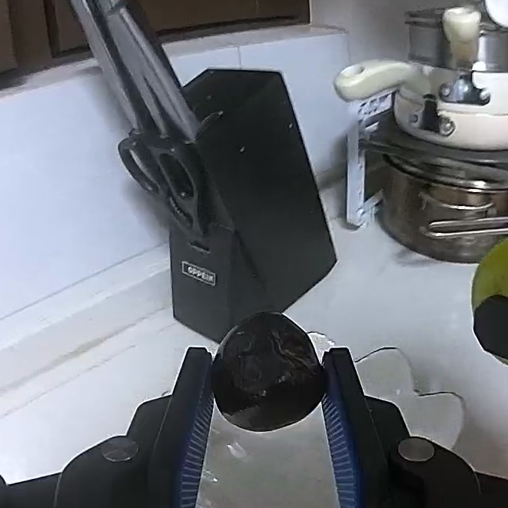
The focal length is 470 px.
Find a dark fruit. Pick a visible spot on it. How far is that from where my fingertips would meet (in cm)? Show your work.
Where the fingertips would meet: at (265, 364), depth ≈ 13.1 cm
Dark fruit: at (267, 373), depth ≈ 11.0 cm
Ahead = object depth − fingertip depth = 11.0 − 13.1 = -2.1 cm
Right of the fingertips ≈ 0.0 cm
Down from the fingertips ≈ -0.3 cm
Total distance = √(ahead² + right² + down²) = √((-2.1)² + 0.0² + (-0.3)²) = 2.1 cm
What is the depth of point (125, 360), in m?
0.42
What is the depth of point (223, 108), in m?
0.35
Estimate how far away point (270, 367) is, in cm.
11.1
